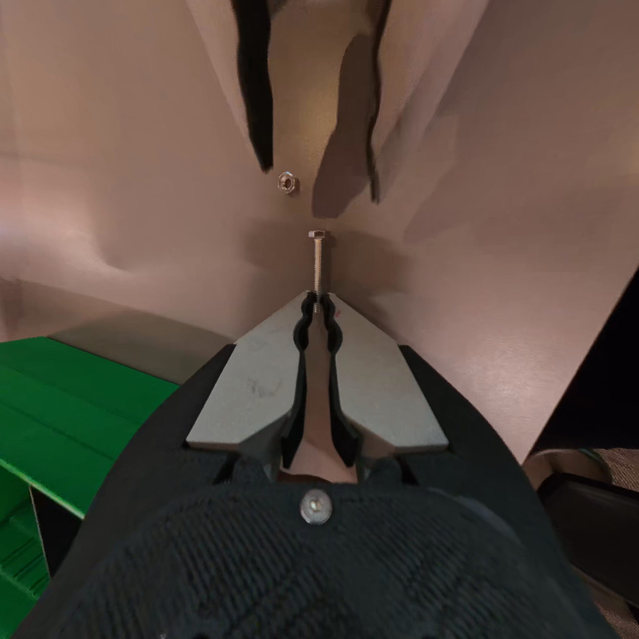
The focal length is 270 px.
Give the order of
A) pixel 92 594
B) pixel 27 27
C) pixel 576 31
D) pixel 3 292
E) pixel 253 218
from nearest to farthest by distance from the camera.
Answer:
pixel 92 594 → pixel 576 31 → pixel 253 218 → pixel 27 27 → pixel 3 292

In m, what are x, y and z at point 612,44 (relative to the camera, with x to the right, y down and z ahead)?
(0.107, -0.101, 0.098)

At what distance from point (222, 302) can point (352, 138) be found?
0.126 meters

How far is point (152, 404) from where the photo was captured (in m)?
0.184

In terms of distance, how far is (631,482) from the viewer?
0.786 meters

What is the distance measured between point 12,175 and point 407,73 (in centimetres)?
33.4

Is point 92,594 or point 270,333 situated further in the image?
point 270,333

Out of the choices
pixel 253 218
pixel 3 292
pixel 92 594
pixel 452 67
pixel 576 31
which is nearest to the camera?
pixel 92 594

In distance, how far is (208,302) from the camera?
19.1cm

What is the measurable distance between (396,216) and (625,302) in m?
0.217

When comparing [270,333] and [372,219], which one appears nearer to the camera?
[270,333]

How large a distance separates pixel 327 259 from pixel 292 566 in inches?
5.26

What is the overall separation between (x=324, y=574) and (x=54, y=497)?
0.439 ft

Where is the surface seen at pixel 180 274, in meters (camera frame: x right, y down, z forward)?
(-0.100, -0.033, 0.193)

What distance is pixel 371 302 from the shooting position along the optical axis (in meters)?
0.152

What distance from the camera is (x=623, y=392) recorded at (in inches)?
9.60

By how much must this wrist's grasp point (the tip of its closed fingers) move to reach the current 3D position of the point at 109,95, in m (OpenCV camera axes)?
(-0.139, -0.134, 0.025)

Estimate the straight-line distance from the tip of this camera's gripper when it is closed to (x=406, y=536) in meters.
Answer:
0.119

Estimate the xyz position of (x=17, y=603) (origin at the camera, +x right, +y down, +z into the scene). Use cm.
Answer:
(-25.2, 23.7, 22.4)

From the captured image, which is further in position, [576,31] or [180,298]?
[180,298]

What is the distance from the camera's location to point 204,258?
18.3 centimetres

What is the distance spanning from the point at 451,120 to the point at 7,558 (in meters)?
0.483

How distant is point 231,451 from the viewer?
2.48 inches

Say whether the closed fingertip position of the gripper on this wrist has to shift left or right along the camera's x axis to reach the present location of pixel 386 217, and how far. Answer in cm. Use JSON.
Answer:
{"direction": "right", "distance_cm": 3.5}

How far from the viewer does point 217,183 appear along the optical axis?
0.167 meters

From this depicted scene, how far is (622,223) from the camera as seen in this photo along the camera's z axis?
108 millimetres

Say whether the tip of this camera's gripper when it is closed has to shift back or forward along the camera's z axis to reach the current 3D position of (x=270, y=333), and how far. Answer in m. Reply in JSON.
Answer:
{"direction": "back", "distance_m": 0.052}
